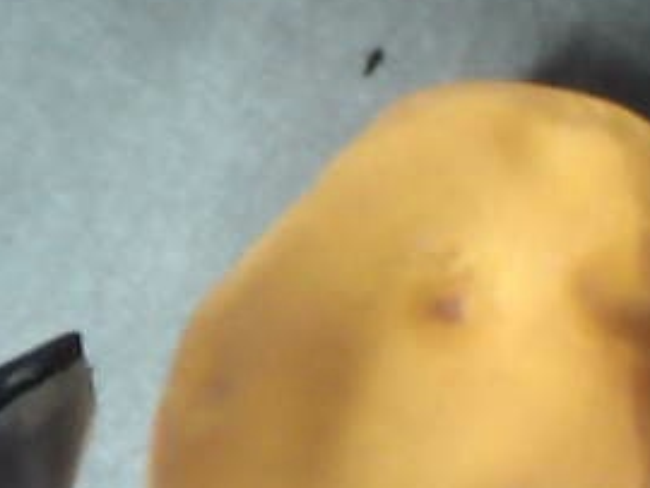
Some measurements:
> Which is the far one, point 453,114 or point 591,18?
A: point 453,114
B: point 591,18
B
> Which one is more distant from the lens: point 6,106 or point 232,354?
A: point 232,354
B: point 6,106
B
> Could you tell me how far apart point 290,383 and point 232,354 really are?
0.010 meters
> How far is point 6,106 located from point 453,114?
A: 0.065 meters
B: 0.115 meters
B
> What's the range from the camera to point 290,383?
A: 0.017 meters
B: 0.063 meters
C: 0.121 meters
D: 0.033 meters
C
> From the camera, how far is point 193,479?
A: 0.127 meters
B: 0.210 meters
A
